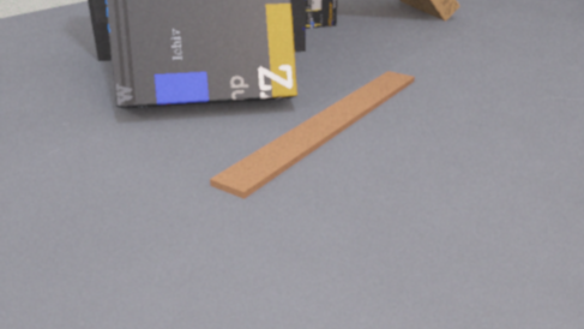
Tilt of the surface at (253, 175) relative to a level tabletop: 1 degree
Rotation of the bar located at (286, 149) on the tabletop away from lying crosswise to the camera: 55 degrees
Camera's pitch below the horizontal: 29 degrees
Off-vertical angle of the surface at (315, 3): 0 degrees
